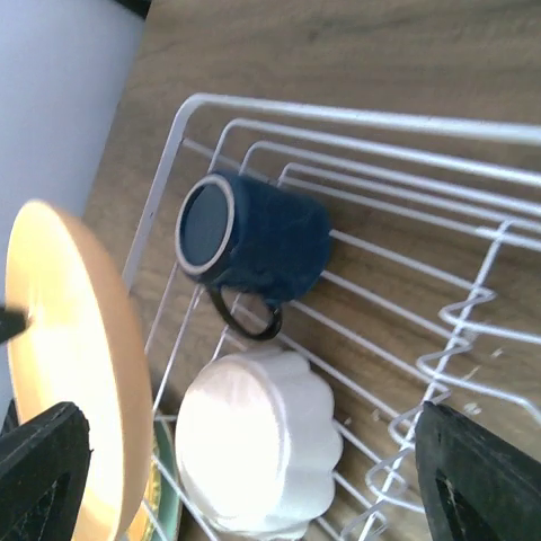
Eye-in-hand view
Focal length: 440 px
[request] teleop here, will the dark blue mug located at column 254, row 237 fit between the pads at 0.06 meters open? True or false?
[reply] False.
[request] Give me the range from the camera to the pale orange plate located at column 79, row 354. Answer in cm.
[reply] 29.8 centimeters.
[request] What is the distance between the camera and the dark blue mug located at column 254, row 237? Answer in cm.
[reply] 28.7 centimeters.
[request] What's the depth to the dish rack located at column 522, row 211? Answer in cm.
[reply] 25.6 centimeters.
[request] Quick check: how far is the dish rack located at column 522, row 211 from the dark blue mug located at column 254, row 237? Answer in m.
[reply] 0.161 meters.
